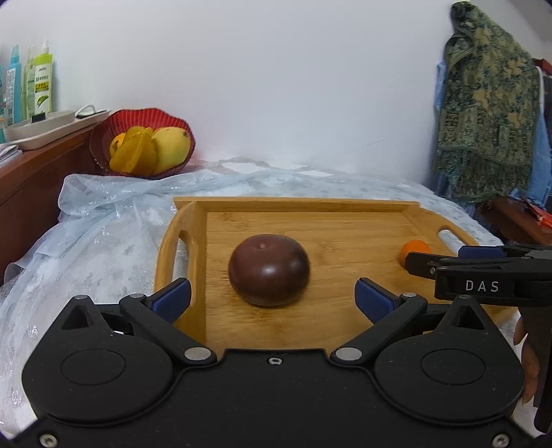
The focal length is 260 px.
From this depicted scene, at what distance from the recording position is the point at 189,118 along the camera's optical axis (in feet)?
1.901

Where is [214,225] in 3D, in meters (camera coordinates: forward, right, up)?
(0.296, -0.072, -0.010)

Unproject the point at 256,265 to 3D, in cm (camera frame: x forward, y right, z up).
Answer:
(18.8, -1.4, -3.6)

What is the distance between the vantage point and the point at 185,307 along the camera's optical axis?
0.130 meters

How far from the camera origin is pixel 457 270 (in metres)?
0.153

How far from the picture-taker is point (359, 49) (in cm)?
54.5

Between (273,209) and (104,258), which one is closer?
(104,258)

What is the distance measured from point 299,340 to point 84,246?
0.845 ft

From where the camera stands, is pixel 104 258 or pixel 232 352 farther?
pixel 104 258

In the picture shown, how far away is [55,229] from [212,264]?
0.248 meters

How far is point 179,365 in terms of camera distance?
5.7 centimetres

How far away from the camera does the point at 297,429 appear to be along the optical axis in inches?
1.45

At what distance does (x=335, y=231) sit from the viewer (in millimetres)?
317

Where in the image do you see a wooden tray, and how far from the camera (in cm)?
[311, 207], 35.0 cm

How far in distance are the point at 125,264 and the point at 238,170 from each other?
35.4cm

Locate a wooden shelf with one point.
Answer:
[35,172]

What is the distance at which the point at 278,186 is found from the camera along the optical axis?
46.1cm

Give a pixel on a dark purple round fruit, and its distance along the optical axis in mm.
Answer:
(269, 271), 186 mm

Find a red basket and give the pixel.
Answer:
[145,117]

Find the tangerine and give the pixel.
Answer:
(413, 247)

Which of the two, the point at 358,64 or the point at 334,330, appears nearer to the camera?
the point at 334,330

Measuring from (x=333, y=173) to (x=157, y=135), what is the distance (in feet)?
1.412
